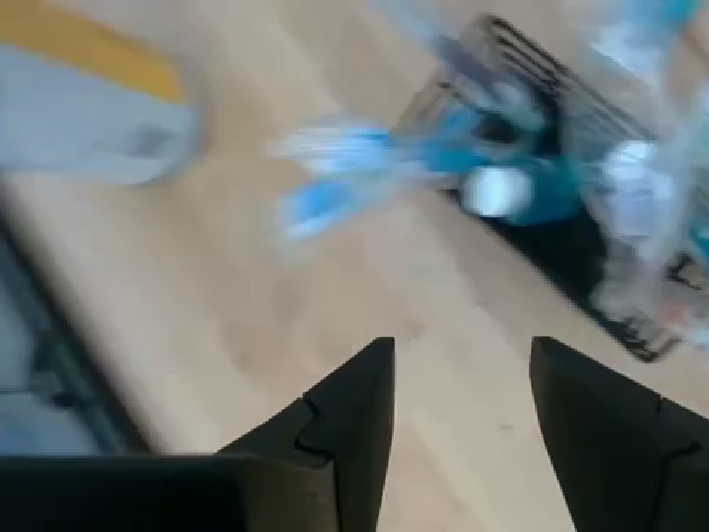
Along the gripper's pointing direction, the basket at (x=589, y=220) lies ahead of the fingertips by 186 millimeters.
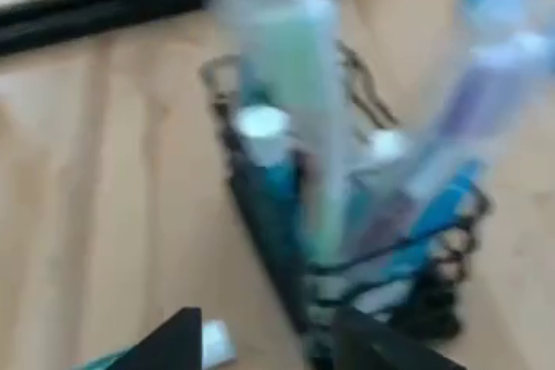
Along the gripper's pointing direction, the basket at (x=358, y=237) lies ahead of the fingertips by 88 millimeters.
